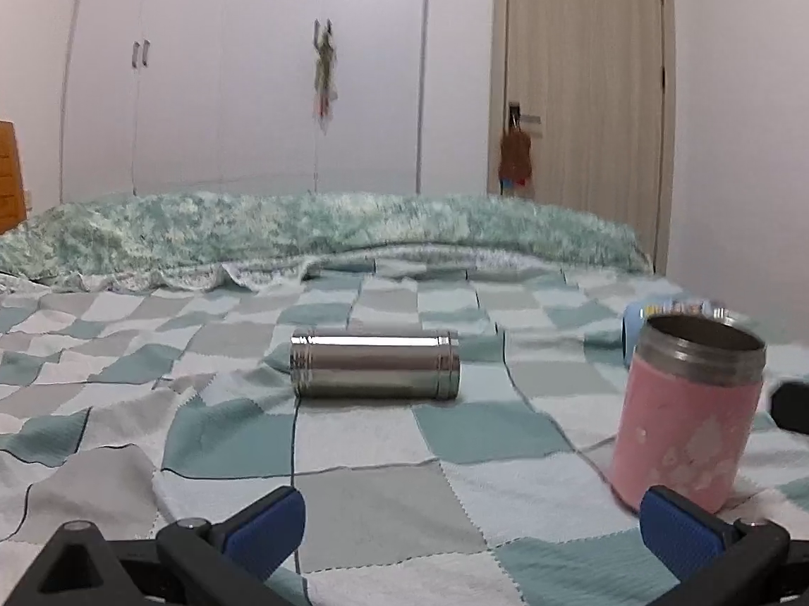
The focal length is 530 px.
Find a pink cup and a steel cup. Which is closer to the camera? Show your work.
Pink cup: pixel (687, 413), depth ~ 26.5 cm
Steel cup: pixel (374, 365), depth ~ 45.8 cm
Compare the depths: 26.5 < 45.8
Closer to the camera: pink cup
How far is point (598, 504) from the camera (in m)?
0.309
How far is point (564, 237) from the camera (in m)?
1.155
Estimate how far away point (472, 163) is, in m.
2.192
